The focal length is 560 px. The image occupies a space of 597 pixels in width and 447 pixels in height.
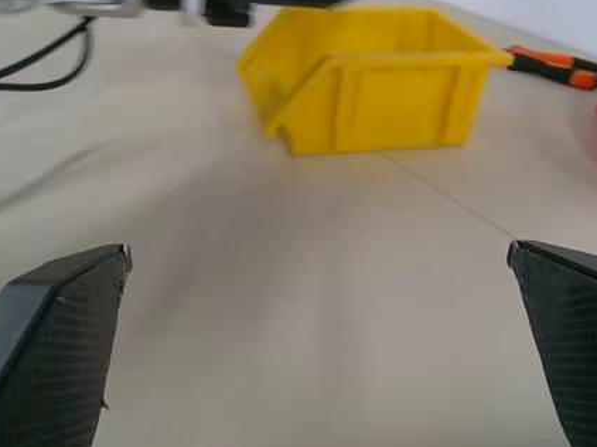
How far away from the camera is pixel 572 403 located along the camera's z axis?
0.269 ft

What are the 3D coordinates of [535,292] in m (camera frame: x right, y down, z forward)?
(0.040, 0.012, 0.095)

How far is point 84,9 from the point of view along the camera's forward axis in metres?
0.31

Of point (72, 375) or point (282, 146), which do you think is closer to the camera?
point (72, 375)

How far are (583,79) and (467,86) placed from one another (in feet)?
0.82

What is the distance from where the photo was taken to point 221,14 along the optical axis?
0.34m

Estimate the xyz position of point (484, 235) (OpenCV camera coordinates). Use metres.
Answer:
(0.122, 0.008, 0.368)

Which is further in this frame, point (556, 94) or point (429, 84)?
point (556, 94)

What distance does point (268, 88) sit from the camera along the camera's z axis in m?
0.43

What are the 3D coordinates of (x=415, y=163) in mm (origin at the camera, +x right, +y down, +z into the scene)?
(92, -47, 440)

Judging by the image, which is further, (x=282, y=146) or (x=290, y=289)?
(x=282, y=146)

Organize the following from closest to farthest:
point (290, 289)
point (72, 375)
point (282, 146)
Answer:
1. point (72, 375)
2. point (290, 289)
3. point (282, 146)

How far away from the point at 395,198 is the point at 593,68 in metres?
0.35

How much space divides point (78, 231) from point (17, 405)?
28.7 cm

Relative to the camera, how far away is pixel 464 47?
43.3cm

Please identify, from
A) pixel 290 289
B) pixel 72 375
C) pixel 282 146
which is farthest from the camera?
pixel 282 146

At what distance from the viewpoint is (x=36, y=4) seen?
303 millimetres

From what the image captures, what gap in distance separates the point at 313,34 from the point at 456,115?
0.430ft

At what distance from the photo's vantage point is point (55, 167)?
381 millimetres

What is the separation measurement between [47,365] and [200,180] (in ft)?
1.09

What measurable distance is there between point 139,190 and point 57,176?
0.06m

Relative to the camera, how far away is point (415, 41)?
0.48m

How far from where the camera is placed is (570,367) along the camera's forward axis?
0.08 metres
